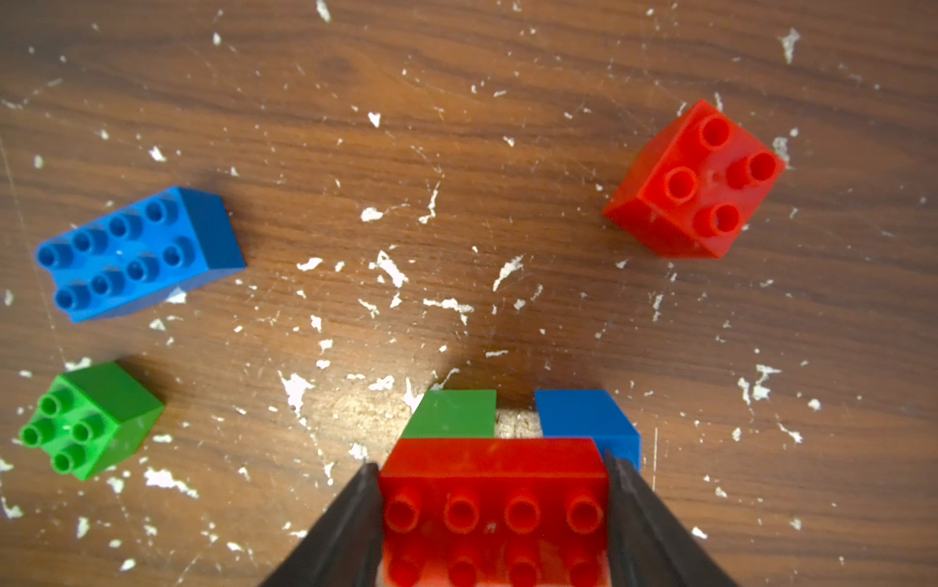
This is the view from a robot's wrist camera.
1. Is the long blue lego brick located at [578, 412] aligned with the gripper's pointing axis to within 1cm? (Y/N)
N
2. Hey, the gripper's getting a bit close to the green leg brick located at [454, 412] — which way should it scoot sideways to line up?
left
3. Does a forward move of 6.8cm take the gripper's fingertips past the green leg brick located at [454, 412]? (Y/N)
Y
